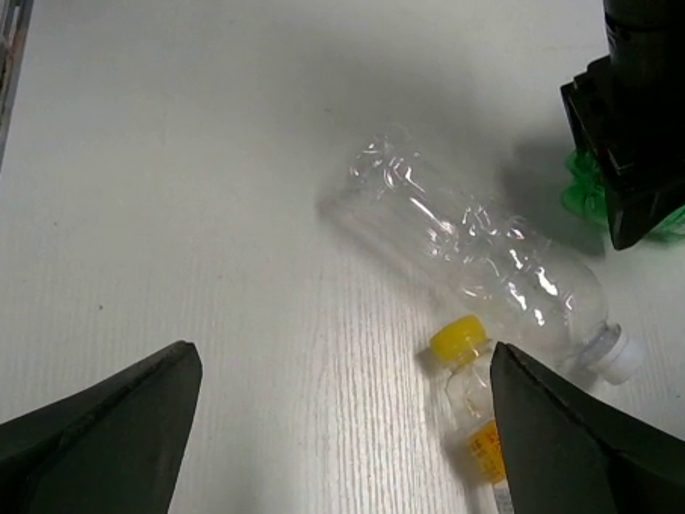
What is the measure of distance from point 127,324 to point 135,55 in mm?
192

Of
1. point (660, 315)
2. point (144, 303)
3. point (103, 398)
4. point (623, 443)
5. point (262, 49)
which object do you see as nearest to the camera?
point (623, 443)

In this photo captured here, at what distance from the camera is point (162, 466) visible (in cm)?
12.6

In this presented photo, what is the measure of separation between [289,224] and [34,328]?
0.525 ft

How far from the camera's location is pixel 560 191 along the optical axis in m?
0.426

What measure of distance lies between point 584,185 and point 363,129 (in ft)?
0.507

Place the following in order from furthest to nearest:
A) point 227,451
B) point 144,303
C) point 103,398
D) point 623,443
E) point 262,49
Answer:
point 262,49 → point 144,303 → point 227,451 → point 103,398 → point 623,443

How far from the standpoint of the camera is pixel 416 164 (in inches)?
14.57

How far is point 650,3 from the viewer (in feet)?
0.874

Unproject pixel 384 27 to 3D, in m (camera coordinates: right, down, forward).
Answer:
(0.033, -0.175, 0.462)

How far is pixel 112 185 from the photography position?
0.379 meters

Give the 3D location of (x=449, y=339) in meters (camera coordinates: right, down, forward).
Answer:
(0.062, 0.048, 0.337)

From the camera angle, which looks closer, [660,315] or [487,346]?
[487,346]

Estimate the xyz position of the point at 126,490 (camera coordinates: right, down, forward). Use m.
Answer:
(-0.039, 0.043, 0.107)

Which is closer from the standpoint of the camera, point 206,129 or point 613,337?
point 613,337

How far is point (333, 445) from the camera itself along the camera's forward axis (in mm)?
335

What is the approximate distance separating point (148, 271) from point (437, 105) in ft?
0.774

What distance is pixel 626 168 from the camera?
31.8cm

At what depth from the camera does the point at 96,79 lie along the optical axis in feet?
1.334

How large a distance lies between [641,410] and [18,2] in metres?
0.498

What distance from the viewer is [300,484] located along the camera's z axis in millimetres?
324

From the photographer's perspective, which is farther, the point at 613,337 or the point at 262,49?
the point at 262,49

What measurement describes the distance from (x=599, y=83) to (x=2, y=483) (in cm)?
35.7
